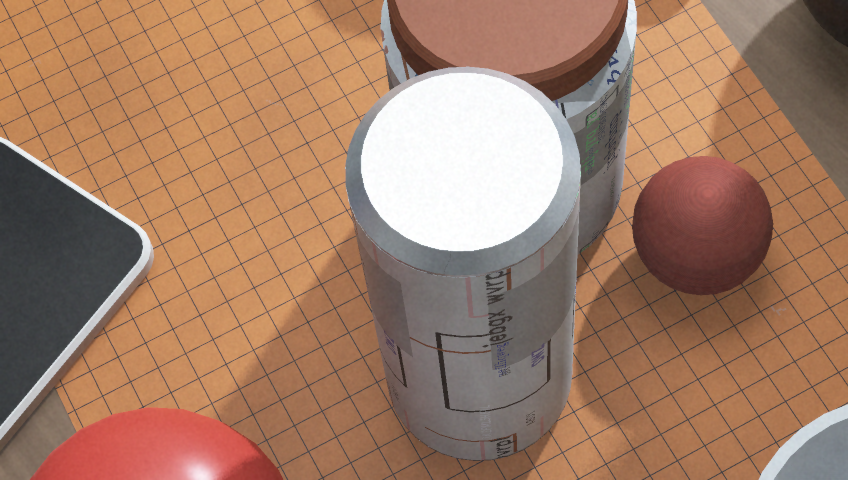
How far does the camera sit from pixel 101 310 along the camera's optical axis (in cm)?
53.7

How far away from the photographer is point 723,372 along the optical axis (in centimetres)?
52.6

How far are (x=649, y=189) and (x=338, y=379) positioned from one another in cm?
10.5

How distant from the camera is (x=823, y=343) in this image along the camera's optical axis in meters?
0.528

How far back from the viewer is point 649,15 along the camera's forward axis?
57.9 centimetres

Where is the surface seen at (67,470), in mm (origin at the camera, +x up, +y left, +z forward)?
(-57, 89, 456)

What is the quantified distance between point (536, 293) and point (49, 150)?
8.22 inches

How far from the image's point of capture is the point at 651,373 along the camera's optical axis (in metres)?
0.527

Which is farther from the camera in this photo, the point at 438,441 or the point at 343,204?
the point at 343,204

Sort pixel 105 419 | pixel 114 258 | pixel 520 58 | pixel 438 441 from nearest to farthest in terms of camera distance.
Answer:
pixel 520 58, pixel 105 419, pixel 438 441, pixel 114 258

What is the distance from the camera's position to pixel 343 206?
0.556 meters

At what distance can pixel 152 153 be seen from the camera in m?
0.568

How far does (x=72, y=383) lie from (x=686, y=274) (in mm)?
181

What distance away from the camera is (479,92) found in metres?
0.416

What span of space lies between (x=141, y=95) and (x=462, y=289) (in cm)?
20.3

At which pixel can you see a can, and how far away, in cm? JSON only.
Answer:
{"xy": [469, 256], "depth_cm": 39.9}

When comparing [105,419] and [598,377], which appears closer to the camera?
[105,419]

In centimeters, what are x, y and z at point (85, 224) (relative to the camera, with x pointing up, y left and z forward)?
(0.5, 10.1, 54.9)
